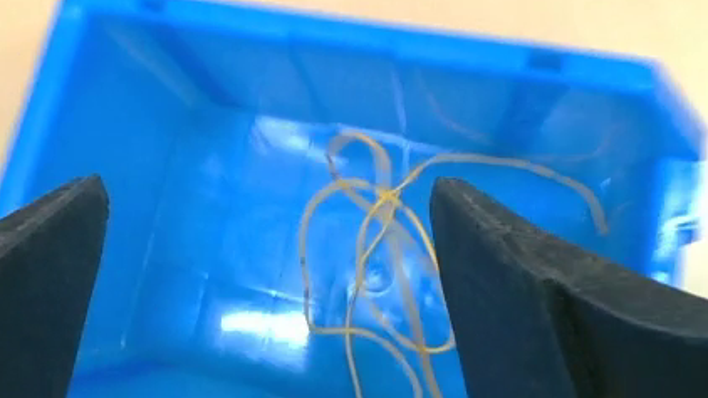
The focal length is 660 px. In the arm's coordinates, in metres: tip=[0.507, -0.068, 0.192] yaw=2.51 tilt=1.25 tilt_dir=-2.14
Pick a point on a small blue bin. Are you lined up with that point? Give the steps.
Small blue bin: pixel (140, 143)
Where the gripper would land if lowered vertically: (351, 277)
Error right in the picture ~ -0.085 m
Error up in the picture ~ 0.055 m
Picture right, in the arm's axes = (cos(yaw), sin(yaw)) = (cos(2.51), sin(2.51)) = (-0.807, 0.590)
Picture up, in the arm's axes = (-sin(yaw), cos(yaw)) = (-0.590, -0.807)
Move = error right * picture right + error up * picture up = -0.085 * (-0.807, 0.590) + 0.055 * (-0.590, -0.807) = (0.036, -0.095) m
Goal = tip + move = (0.507, -0.068) + (0.036, -0.095) = (0.543, -0.163) m
Length of the move = sqrt(0.036**2 + (-0.095)**2) = 0.102 m
Lined up (within 0.02 m)? 0.102 >= 0.02, so no
